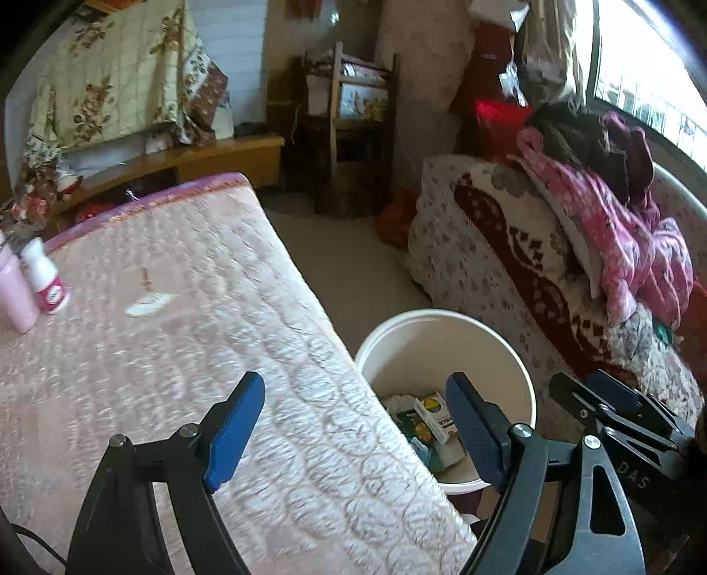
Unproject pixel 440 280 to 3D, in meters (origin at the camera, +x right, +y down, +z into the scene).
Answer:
(0.287, -0.073, 0.851)

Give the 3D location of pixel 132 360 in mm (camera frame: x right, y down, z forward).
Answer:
(-219, 58, 201)

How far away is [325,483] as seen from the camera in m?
0.158

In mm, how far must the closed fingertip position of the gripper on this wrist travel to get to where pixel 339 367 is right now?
103

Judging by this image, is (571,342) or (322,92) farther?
(322,92)

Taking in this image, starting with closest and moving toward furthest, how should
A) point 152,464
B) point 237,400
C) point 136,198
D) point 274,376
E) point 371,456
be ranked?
point 152,464
point 237,400
point 371,456
point 274,376
point 136,198

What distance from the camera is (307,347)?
0.795 ft

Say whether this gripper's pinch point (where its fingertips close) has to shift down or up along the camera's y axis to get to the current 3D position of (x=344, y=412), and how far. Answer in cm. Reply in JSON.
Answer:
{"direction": "down", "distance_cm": 5.2}

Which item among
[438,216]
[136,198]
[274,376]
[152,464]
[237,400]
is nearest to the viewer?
[152,464]

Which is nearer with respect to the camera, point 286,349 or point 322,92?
point 286,349

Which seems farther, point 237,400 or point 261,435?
point 261,435

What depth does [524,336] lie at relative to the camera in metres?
0.561

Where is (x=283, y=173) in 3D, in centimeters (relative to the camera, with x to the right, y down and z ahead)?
(-40.8, -77.2, 145.9)

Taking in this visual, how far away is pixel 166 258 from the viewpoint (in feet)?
1.042

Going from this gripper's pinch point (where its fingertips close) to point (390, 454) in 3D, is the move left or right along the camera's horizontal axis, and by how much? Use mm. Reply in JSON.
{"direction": "right", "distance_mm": 29}

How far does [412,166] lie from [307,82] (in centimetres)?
75.3

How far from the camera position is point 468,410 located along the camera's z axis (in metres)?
0.087

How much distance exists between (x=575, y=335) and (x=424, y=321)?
35.2 centimetres

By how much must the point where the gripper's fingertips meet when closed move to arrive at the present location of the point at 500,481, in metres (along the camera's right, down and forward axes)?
(0.043, 0.017, -0.074)

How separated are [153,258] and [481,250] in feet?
2.326

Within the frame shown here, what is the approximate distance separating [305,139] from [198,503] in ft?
5.198

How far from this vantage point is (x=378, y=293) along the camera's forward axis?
989 mm

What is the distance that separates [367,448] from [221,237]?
13.47 inches

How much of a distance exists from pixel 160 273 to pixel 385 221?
1.065 meters

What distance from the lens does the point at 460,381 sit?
10.0 cm

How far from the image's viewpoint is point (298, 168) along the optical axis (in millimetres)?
1454

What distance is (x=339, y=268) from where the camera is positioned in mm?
1070
